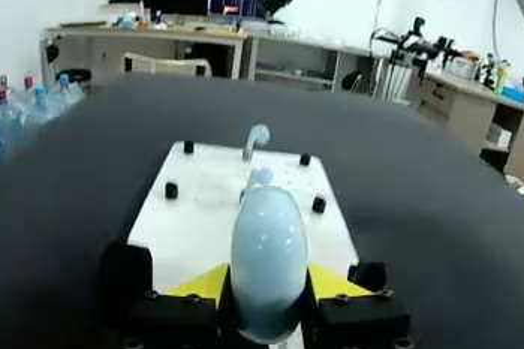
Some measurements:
width (the earbud case) (millimeters)	26
depth reading for the earbud case (millimeters)	101
